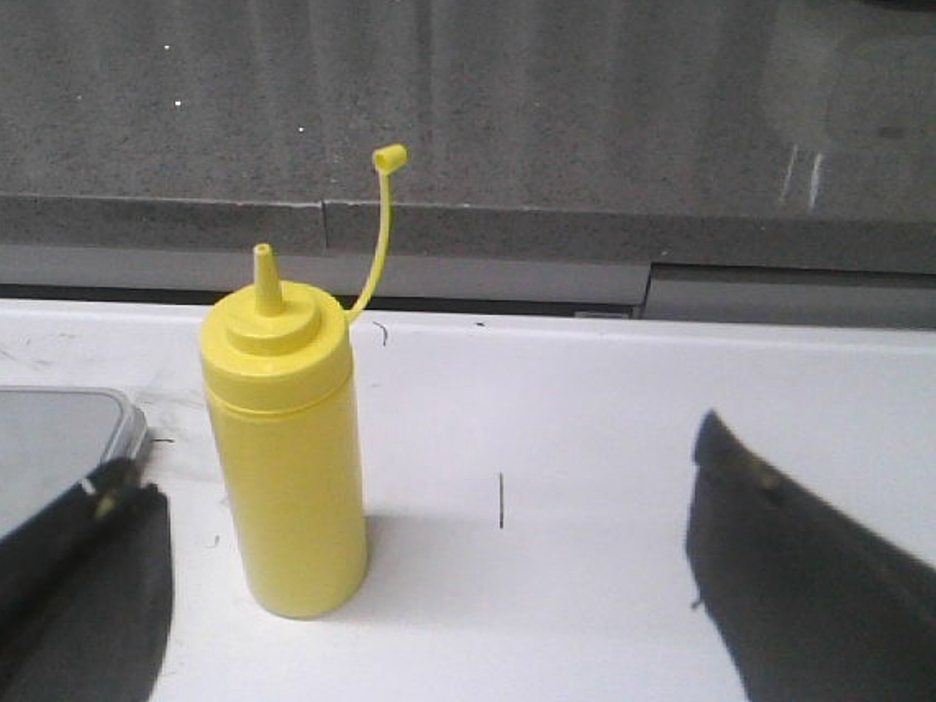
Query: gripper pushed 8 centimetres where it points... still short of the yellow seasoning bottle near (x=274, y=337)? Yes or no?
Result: Yes.
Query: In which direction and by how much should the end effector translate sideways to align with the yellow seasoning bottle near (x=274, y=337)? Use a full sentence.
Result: I need to move sideways to line up with the yellow seasoning bottle near (x=274, y=337), and the move is 5.4 centimetres to the left.
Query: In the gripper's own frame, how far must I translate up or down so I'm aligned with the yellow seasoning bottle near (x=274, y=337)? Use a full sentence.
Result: For the arm to point straight at the yellow seasoning bottle near (x=274, y=337), its up/down shift in gripper coordinates is 5.3 centimetres down.
